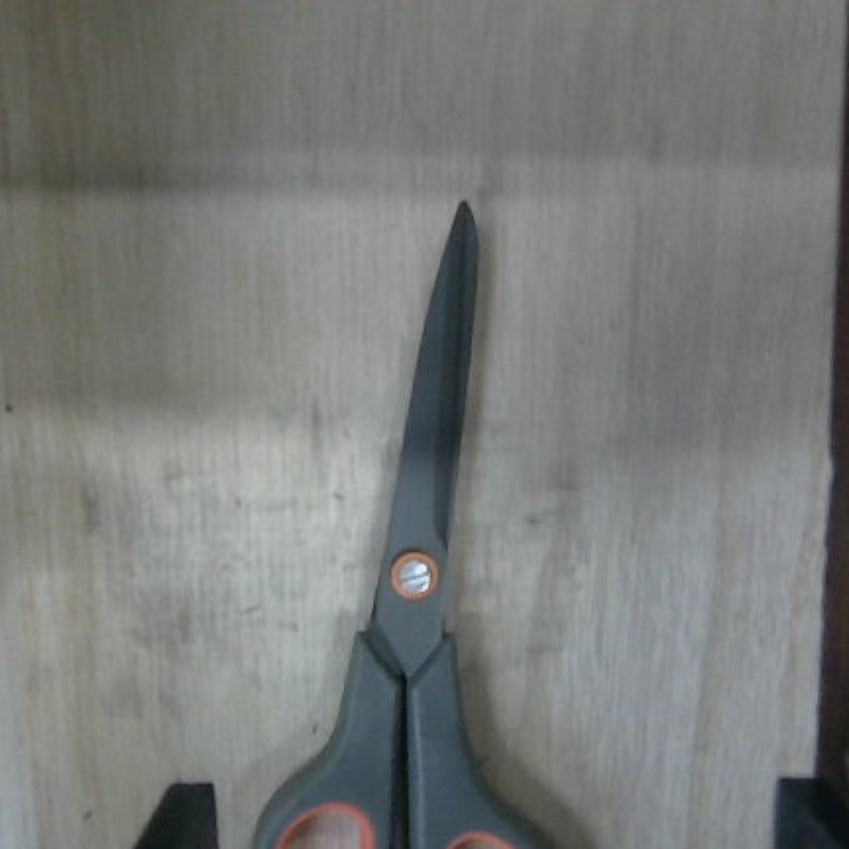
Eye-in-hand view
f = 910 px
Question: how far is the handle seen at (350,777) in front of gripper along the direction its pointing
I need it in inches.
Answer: 1.7

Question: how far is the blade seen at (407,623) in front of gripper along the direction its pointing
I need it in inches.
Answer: 1.8

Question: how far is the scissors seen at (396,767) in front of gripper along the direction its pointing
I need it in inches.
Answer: 1.8

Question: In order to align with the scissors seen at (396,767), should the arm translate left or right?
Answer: left

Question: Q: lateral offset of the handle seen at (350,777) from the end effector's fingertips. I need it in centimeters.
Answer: 2.8 to the left

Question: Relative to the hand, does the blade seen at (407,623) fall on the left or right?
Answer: left

